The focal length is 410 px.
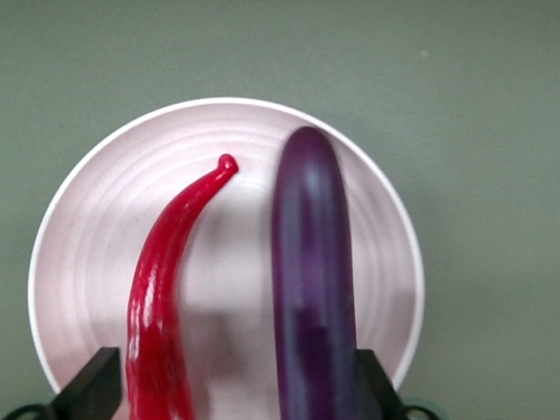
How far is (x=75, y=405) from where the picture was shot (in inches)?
4.48

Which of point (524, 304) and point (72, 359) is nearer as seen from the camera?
point (72, 359)

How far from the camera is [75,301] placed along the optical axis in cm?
21.0

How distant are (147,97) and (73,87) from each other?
0.132ft

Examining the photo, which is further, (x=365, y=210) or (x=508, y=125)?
(x=508, y=125)

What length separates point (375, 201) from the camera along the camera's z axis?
21.3 centimetres

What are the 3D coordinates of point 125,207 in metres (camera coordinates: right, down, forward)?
(-0.083, -0.001, 0.213)

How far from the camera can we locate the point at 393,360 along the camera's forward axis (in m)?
0.216

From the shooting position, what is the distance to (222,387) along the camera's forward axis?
0.735 ft

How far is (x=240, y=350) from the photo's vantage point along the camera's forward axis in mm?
225

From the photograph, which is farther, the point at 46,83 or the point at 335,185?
the point at 46,83

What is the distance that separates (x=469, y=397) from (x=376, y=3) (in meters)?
0.234

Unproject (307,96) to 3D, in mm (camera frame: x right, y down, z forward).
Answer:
(15, -63, 227)

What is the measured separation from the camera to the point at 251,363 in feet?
0.741

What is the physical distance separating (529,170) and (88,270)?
254 mm

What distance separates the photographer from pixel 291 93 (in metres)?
0.226

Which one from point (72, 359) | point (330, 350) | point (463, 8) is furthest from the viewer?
point (463, 8)

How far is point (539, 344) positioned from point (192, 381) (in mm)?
204

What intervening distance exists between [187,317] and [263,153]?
0.099 meters

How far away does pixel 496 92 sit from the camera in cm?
23.5

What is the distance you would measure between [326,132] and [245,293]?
0.317 ft

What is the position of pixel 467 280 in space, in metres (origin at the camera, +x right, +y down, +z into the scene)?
(0.109, 0.041, 0.239)

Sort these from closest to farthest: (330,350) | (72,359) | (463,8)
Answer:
(330,350) < (72,359) < (463,8)
